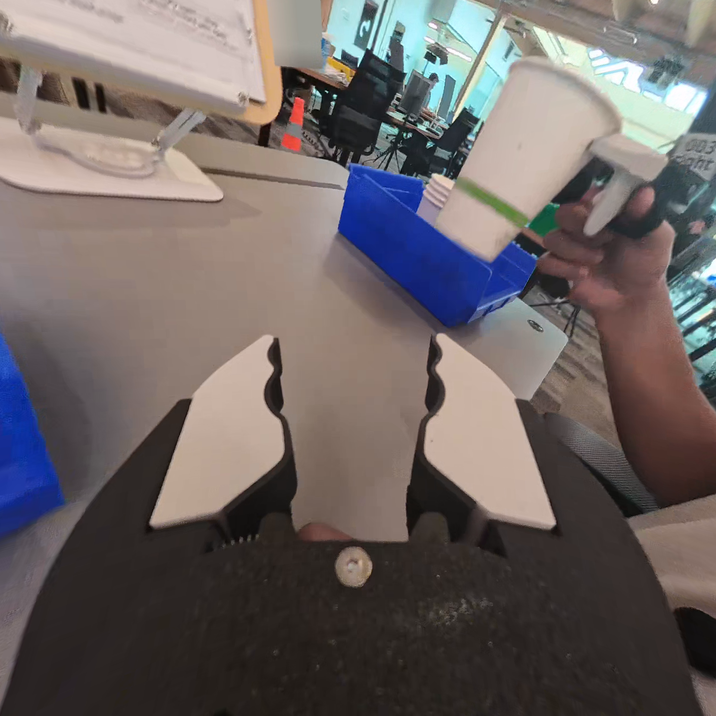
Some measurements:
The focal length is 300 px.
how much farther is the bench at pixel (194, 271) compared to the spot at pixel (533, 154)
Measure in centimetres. The bench at pixel (194, 271) is more remote from the camera than the spot at pixel (533, 154) by 11.0 centimeters.
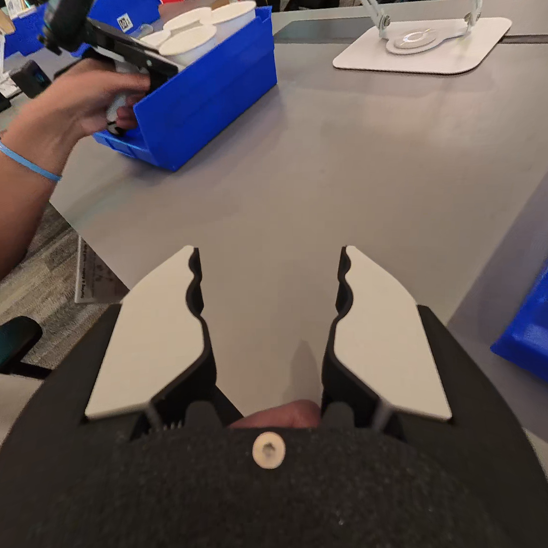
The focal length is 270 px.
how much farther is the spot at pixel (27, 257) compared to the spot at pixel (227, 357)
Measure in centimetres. The spot at pixel (27, 257) is more remote from the camera than the spot at pixel (227, 357) by 148.7 centimeters.
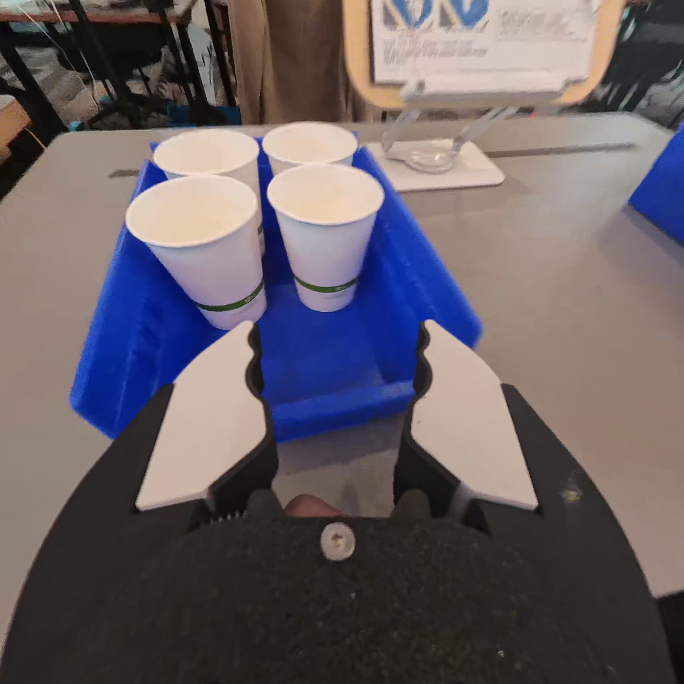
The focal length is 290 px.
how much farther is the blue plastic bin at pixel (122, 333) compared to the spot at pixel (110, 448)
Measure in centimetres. The blue plastic bin at pixel (122, 333) is more remote from the camera than the spot at pixel (110, 448) by 10.5 centimeters.
